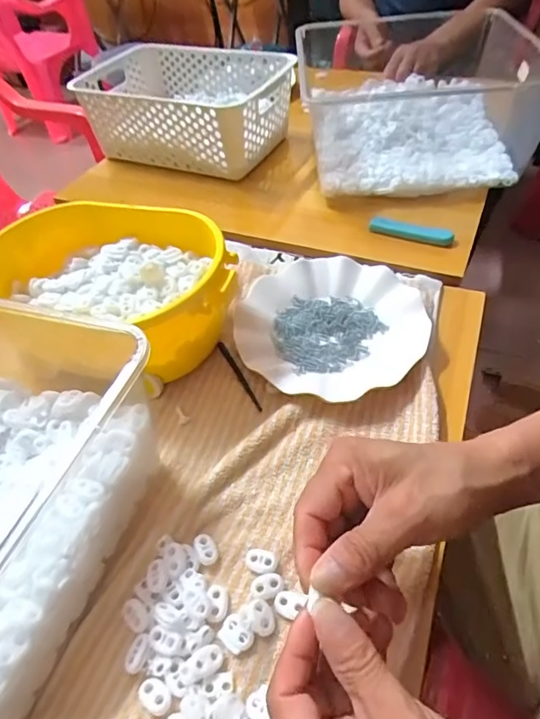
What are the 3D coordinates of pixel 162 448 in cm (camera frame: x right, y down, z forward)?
(-9.2, 7.5, 40.5)

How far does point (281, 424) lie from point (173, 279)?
17.4 centimetres

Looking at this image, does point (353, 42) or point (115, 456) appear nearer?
point (115, 456)

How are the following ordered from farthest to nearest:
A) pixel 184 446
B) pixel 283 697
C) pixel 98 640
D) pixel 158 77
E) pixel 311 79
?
pixel 311 79 > pixel 158 77 > pixel 184 446 > pixel 98 640 > pixel 283 697

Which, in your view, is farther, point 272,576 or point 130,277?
point 130,277

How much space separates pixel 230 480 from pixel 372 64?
1104 millimetres

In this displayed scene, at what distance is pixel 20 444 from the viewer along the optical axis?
357mm

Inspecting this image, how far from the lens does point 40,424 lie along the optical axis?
361mm

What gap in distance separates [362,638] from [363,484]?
7.4 cm

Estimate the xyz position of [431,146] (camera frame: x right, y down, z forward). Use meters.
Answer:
(0.237, -0.312, 0.698)

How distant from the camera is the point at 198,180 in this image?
2.337ft

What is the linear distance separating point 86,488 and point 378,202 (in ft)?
1.660

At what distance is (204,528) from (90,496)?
3.62 inches

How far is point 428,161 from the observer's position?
665mm

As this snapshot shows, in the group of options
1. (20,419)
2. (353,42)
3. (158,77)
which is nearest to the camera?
(20,419)

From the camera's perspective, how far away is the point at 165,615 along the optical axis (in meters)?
0.310

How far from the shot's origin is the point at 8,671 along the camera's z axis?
0.253m

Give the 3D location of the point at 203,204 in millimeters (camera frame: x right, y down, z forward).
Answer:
(-96, -225, 689)

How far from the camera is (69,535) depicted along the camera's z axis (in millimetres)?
290

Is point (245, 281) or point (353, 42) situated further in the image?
point (353, 42)

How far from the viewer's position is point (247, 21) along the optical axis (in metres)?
1.994

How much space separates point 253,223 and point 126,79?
1.314 ft

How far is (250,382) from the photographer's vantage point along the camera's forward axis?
0.448 m
